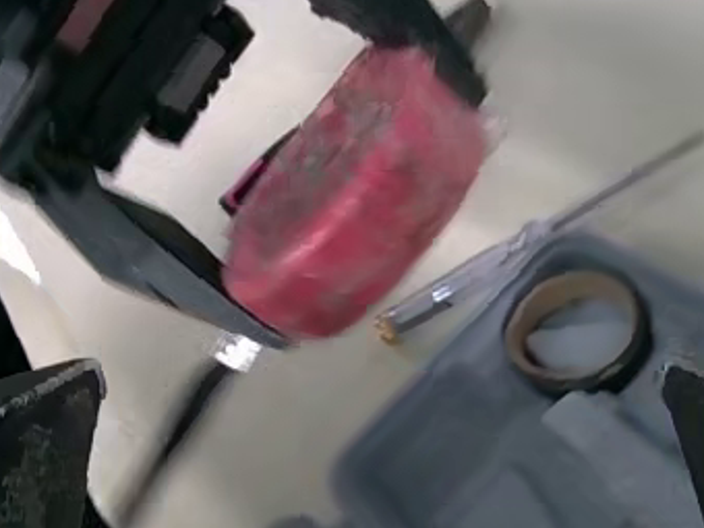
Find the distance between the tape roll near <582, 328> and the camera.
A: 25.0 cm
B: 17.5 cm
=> A: 25.0 cm
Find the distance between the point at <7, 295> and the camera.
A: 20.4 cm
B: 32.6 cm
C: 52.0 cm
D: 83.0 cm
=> C: 52.0 cm
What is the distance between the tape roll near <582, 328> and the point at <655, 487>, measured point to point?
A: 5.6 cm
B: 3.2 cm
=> A: 5.6 cm
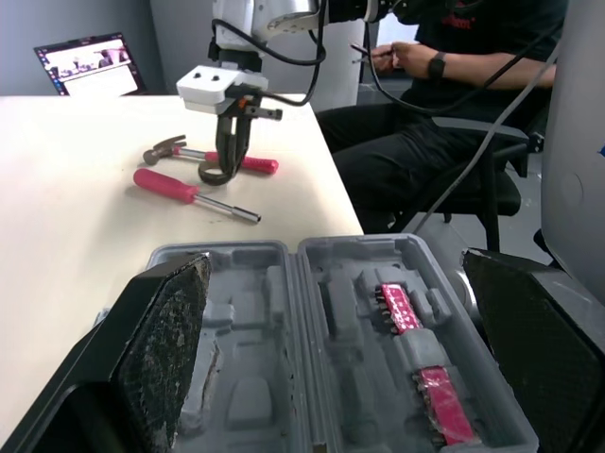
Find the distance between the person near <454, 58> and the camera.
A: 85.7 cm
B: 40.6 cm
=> A: 85.7 cm
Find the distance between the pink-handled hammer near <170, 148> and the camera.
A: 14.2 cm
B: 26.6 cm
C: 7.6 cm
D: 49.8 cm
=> D: 49.8 cm
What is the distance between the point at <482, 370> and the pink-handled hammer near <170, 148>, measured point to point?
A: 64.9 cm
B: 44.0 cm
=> B: 44.0 cm
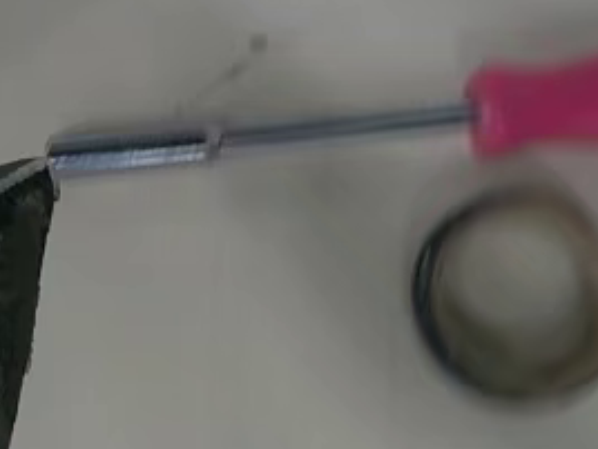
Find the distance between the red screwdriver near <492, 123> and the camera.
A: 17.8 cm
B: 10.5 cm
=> A: 17.8 cm
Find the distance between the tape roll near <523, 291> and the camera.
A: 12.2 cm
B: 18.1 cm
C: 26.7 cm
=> B: 18.1 cm
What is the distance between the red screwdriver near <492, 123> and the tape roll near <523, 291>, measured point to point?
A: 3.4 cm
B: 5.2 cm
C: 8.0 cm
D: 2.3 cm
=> A: 3.4 cm
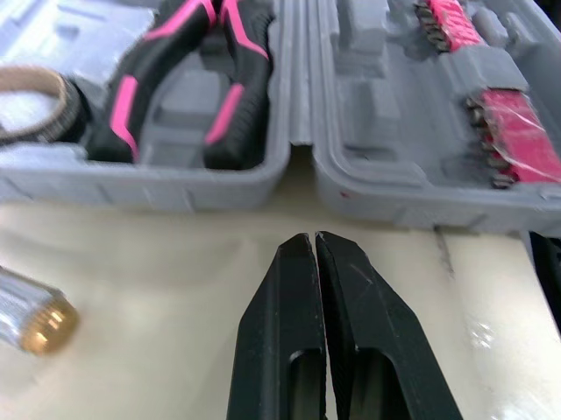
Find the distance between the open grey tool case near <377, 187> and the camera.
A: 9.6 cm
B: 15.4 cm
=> A: 9.6 cm
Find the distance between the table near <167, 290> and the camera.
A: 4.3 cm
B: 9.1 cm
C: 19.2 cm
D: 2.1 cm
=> B: 9.1 cm
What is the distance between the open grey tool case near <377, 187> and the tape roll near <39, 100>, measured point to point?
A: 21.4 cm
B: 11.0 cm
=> B: 11.0 cm
